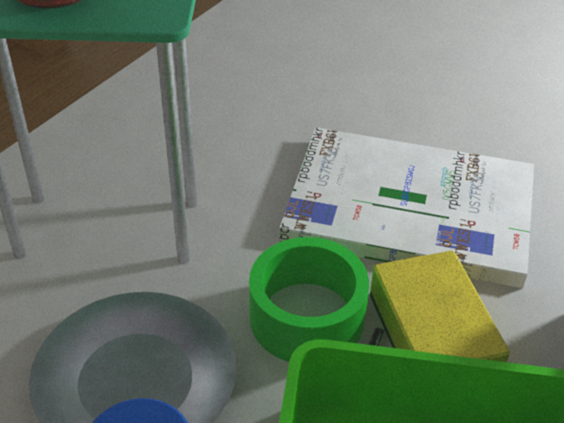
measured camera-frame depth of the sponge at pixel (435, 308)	689 mm
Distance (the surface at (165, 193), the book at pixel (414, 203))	238 mm
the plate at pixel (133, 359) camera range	690 mm
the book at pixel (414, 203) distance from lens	806 mm
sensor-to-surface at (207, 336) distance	697 mm
